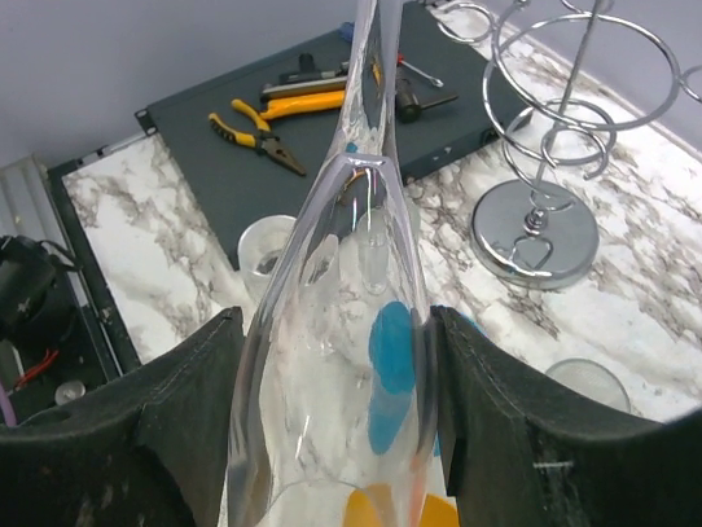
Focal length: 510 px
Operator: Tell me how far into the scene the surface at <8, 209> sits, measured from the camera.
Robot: The surface at <8, 209> sits about 0.674m away.
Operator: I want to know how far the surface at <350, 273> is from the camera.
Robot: It's roughly 0.122m from the lens.
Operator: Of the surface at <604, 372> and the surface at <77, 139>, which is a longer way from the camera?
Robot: The more distant is the surface at <77, 139>.
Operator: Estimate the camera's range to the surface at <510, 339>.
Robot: It's roughly 0.530m from the lens.
